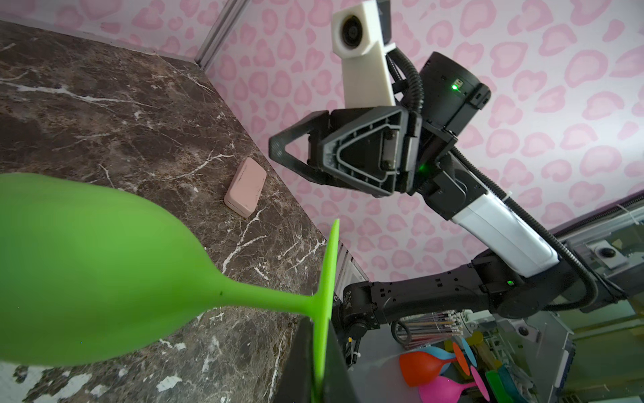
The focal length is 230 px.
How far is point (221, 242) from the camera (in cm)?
43.7
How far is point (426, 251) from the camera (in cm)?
74.0
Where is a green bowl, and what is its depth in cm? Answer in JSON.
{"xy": [104, 272], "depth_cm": 8.7}
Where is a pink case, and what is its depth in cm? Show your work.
Position in the image: (245, 187)
Edges: (231, 180), (261, 193)
Size in pixels = sqrt((261 - 231)**2 + (193 - 180)**2) = 33 px
Actual size ~ 7.4 cm
Depth = focal length * actual size / size in pixels = 230 * 7.4 / 33 = 51.6 cm
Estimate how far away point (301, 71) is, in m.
0.669
